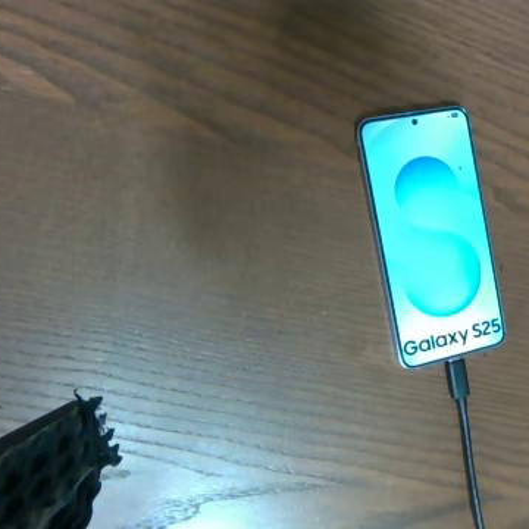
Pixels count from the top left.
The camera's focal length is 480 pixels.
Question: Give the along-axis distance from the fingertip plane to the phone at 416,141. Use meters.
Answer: Close to 0.207 m.

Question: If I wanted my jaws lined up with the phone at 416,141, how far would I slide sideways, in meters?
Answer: Best guess: 0.047 m right.

